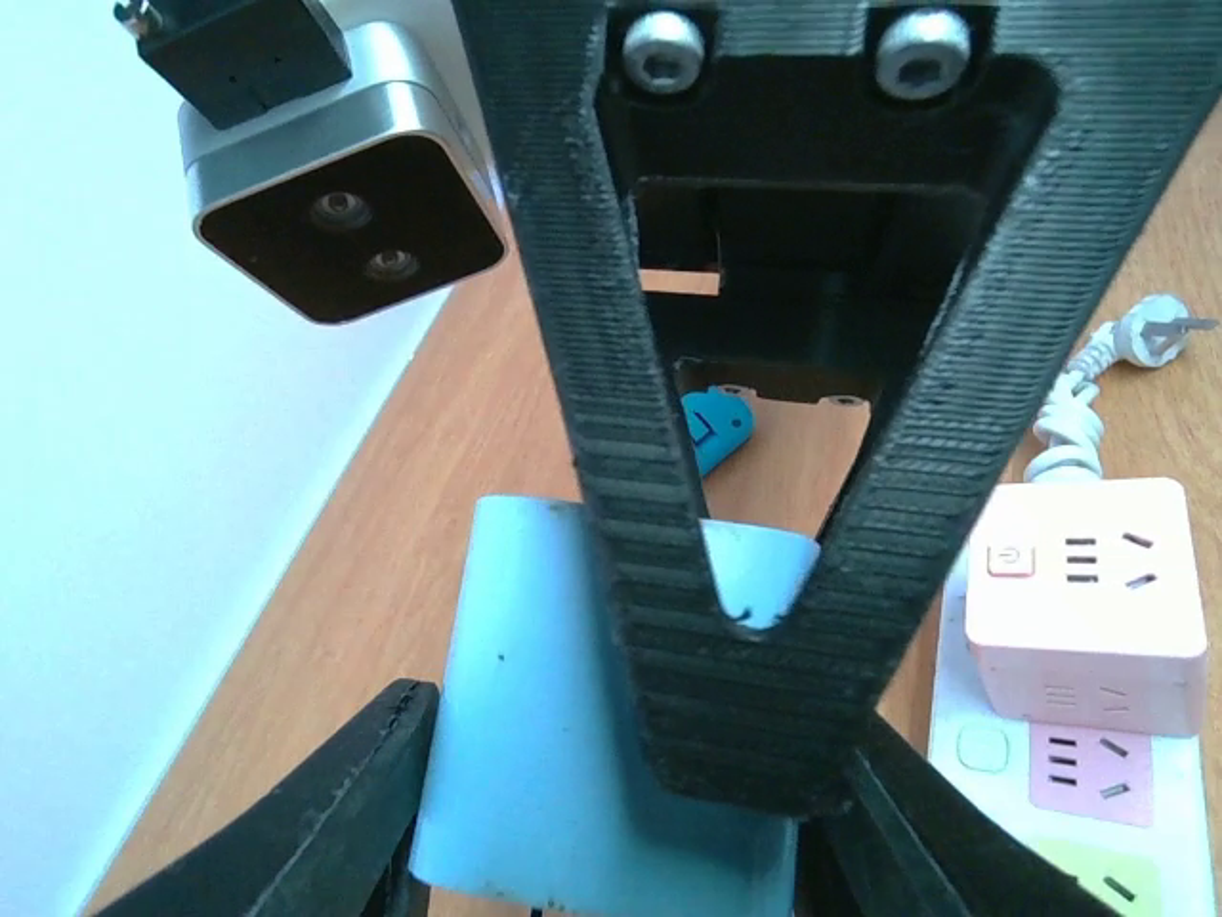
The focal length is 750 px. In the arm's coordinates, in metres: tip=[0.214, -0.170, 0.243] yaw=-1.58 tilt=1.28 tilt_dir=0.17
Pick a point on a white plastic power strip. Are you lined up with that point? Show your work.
White plastic power strip: at (1152, 870)
Going straight down, the gripper lands at: (609, 717)
Error right in the picture ~ 0.061 m
Error up in the picture ~ 0.026 m, after correcting for the viewing angle (in raw pixels, the point is below the landing spot)
Picture right, in the arm's axes = (cos(yaw), sin(yaw)) = (cos(-1.58), sin(-1.58)) = (-0.009, -1.000)
Picture up, in the arm's axes = (-sin(yaw), cos(yaw)) = (1.000, -0.009)
Move = error right * picture right + error up * picture up = 0.061 * (-0.009, -1.000) + 0.026 * (1.000, -0.009) = (0.025, -0.061) m
New position = tip + move = (0.214, -0.170) + (0.025, -0.061) = (0.239, -0.231) m
Distance to move = sqrt(0.025**2 + (-0.061)**2) = 0.066 m
Lined up (within 0.02 m)? 0.066 >= 0.02, so no
